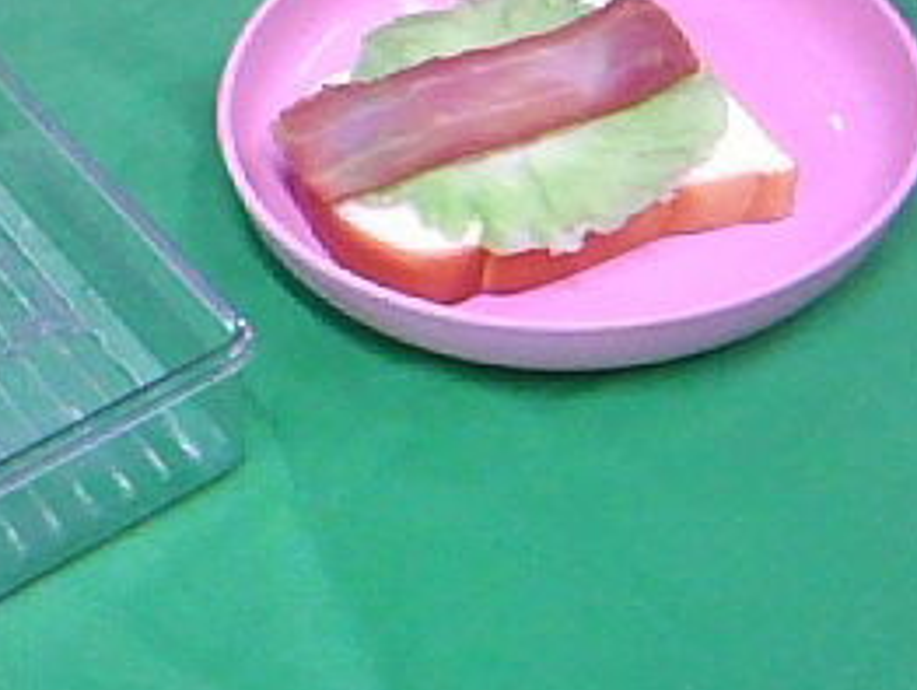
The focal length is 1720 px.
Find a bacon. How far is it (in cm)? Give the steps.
Position in the image: (358, 138)
Opposite edges: (287, 159), (676, 32)
Apparent size = √((676 - 287)² + (159 - 32)²) = 409 px
Real size ≈ 12.5 cm
Distance = focal length · real size / apparent size = 1720 · 12.5 / 409 = 52.6 cm
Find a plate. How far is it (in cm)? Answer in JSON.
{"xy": [792, 26], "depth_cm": 55.5}
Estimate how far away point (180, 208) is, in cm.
54.3
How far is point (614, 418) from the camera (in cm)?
47.4
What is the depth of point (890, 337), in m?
0.487
